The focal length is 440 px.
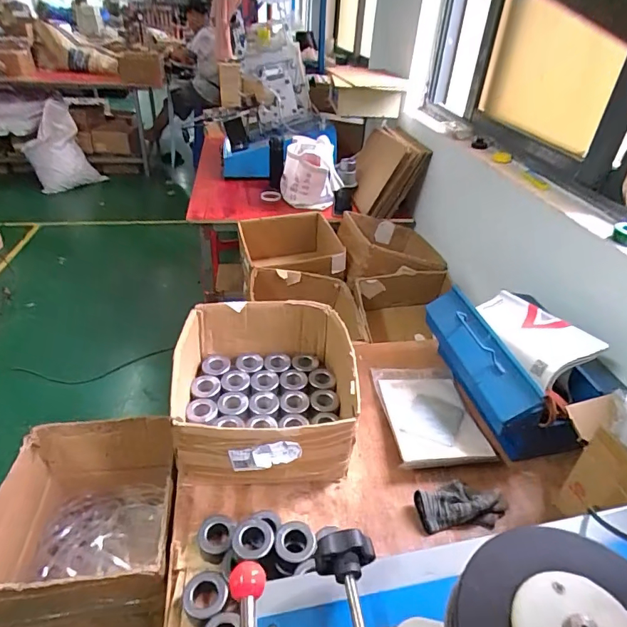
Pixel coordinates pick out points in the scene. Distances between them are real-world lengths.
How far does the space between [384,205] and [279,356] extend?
3.015ft

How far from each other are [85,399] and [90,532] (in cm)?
102.4

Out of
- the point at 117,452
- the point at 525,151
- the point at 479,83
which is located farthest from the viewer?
the point at 525,151

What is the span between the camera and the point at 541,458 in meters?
0.87

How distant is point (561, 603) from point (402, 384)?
29.28 inches

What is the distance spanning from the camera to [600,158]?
0.98m

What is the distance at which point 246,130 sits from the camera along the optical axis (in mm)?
2042

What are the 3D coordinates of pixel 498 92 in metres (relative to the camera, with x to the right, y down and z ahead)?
(0.609, -0.729, 1.445)

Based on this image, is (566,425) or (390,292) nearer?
(566,425)

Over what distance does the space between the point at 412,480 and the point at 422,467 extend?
31mm

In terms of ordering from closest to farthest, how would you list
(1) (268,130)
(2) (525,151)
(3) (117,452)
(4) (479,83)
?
(3) (117,452) < (4) (479,83) < (2) (525,151) < (1) (268,130)

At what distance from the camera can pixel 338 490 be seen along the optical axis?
80.5 cm

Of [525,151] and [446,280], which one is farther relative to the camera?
[525,151]

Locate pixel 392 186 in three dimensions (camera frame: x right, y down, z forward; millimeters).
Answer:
(293, -473, 1632)

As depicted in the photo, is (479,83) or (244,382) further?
(479,83)

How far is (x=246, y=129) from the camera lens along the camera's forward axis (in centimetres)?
204.5

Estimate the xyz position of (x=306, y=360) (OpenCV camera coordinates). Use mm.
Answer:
(-16, 107, 1008)

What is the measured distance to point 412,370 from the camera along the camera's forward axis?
1.06 metres

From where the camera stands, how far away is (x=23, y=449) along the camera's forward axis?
2.671 ft

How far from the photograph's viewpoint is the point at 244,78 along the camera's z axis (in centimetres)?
189.6

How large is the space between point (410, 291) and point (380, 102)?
0.78m

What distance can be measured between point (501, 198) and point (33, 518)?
151.8cm

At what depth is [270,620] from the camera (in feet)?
1.53
